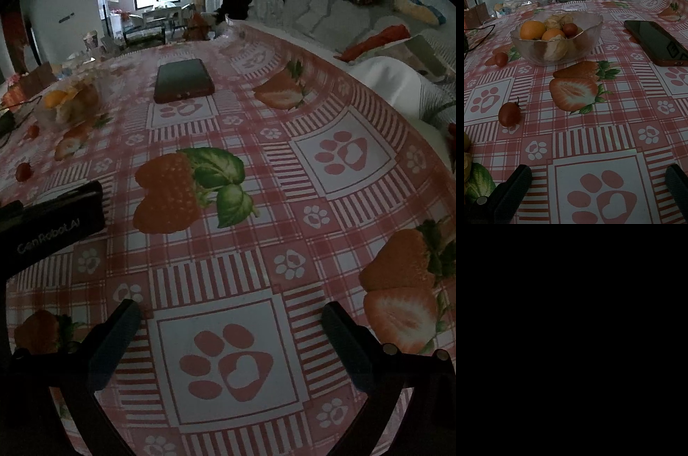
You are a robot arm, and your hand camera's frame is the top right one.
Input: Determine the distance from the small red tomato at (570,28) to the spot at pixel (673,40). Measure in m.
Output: 0.171 m or so.
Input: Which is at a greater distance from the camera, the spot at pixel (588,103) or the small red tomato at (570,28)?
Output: The small red tomato at (570,28) sits farther back.
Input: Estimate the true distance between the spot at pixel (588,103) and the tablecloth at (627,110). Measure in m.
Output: They're about 0.037 m apart.
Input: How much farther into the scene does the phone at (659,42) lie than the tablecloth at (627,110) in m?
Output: About 0.066 m.
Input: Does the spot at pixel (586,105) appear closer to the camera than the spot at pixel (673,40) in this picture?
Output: yes
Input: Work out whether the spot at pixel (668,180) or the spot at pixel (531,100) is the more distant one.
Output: The spot at pixel (531,100) is farther.
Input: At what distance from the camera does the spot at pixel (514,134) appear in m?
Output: Its depth is about 0.140 m.
